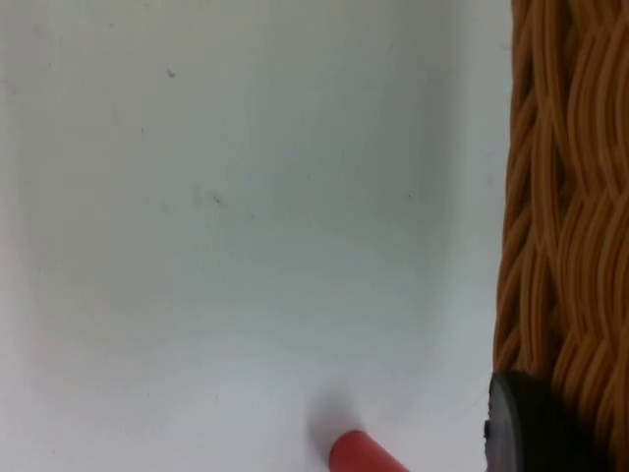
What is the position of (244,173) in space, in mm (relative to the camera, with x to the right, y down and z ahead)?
(-36, -35, 290)

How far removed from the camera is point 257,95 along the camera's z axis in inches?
11.35

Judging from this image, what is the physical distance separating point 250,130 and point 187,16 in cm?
5.6

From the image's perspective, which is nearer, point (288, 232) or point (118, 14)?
point (118, 14)

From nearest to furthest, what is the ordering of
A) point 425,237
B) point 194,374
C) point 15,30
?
point 15,30 → point 194,374 → point 425,237

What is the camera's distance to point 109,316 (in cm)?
27.0

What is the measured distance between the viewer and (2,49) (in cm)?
24.0

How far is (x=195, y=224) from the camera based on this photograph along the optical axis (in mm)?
282

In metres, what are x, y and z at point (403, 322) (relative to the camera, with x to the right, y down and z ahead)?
(0.048, 0.043, 0.341)

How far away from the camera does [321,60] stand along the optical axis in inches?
11.84

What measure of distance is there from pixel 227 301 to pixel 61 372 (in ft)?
0.258

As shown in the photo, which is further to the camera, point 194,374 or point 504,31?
point 504,31

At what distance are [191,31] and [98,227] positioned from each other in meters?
0.096

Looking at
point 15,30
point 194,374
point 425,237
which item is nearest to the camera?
point 15,30

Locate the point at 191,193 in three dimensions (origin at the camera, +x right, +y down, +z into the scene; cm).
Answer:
(-5.9, -2.5, 28.0)

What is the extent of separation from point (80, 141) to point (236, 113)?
0.070 m

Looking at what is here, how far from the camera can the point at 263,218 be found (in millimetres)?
297

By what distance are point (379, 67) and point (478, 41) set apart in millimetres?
67

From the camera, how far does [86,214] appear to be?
0.261m

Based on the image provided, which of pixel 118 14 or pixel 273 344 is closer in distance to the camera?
pixel 118 14

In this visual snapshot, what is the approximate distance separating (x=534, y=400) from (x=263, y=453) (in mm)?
214

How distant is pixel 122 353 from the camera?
27.4 cm

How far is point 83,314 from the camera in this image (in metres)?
0.265
